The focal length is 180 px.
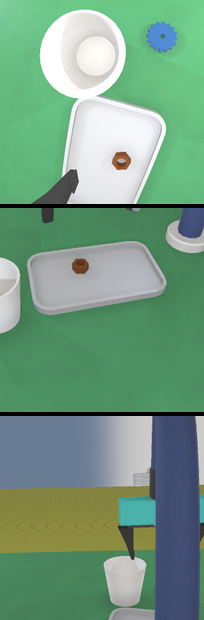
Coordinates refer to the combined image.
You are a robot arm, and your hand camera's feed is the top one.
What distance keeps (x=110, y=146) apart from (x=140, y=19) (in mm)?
196

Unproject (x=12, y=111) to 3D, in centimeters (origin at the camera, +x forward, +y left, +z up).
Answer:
(28.9, 16.3, -1.7)

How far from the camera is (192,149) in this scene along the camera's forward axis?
0.253 m

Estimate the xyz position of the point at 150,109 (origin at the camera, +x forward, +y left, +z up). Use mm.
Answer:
(247, -70, -11)

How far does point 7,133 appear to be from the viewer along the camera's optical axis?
30.2cm

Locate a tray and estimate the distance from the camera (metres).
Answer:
(101, 142), 0.270 metres

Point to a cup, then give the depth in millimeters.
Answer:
(82, 54), 243 millimeters

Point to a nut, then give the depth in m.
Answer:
[120, 164], 0.268 m

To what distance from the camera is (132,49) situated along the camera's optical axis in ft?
0.768

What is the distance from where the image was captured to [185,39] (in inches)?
8.58

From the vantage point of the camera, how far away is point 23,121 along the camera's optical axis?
0.289 meters

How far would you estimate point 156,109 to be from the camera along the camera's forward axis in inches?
9.76

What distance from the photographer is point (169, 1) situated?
0.209 m

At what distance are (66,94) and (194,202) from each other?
1.042ft

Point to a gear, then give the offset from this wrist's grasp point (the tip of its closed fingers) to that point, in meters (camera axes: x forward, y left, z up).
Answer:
(163, 31), offset (0.088, -0.050, 0.156)

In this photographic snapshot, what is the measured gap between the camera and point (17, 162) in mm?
315
